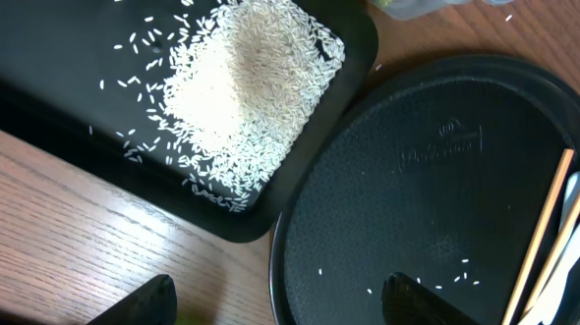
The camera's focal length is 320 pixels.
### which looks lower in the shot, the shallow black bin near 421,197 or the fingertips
The fingertips

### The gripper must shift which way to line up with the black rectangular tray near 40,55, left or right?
Left

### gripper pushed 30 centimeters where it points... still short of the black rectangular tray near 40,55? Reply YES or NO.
NO

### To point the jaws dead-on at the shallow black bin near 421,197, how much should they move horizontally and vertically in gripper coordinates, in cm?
Right: 13.2 centimeters / down: 7.6 centimeters

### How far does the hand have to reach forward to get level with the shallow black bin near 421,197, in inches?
7.5 inches

